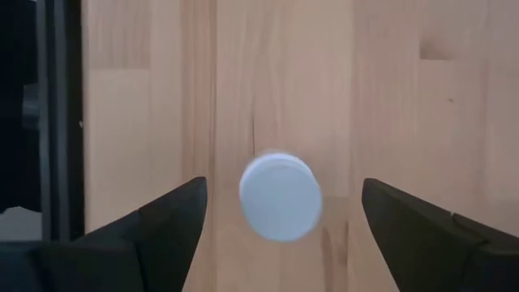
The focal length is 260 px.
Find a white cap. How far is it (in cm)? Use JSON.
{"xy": [280, 190], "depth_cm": 12.0}
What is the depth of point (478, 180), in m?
0.187
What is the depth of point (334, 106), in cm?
18.6
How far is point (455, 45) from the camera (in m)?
0.183
